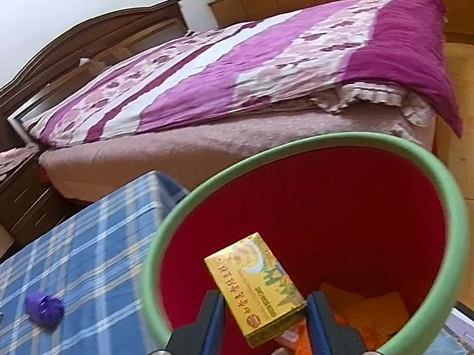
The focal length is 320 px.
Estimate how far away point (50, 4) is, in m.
1.512
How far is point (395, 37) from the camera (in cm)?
67.0
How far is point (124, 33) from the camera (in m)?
2.072
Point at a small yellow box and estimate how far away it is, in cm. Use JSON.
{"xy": [254, 294], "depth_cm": 12.0}
